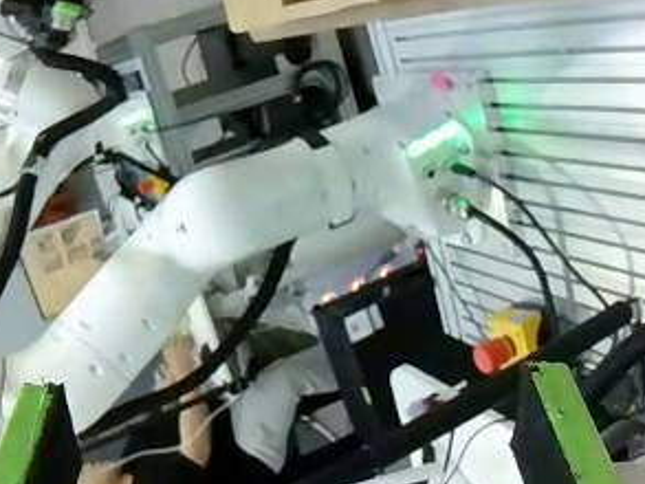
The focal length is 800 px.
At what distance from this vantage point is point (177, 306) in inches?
34.38

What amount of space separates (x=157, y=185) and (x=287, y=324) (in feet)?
2.412

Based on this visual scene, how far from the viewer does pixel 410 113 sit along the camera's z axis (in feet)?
3.206

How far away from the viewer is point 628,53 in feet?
2.295

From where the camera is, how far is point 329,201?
933mm

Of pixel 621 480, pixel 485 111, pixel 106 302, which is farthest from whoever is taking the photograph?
pixel 485 111

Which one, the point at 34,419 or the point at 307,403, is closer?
the point at 34,419

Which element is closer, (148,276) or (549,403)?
(549,403)

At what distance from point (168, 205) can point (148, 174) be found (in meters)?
1.671

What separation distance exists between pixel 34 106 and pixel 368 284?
165.1 centimetres

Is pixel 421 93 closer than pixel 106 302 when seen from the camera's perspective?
No

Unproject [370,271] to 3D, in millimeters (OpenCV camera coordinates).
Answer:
(168, 103, 2763)

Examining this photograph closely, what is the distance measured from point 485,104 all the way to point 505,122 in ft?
0.119

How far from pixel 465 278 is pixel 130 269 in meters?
0.493

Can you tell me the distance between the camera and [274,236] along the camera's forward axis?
35.45 inches

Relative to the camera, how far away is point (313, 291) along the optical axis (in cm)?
273.9

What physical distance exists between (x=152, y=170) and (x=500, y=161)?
1.671m

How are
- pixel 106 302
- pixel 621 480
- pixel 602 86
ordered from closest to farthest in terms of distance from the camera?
pixel 621 480 → pixel 602 86 → pixel 106 302

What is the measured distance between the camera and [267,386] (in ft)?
9.168

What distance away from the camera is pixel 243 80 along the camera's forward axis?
2674 mm

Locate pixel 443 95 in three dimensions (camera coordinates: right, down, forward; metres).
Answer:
(0.152, -0.180, 0.979)

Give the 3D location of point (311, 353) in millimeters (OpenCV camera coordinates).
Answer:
(-37, 406, 2914)

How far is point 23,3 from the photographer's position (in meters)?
0.840
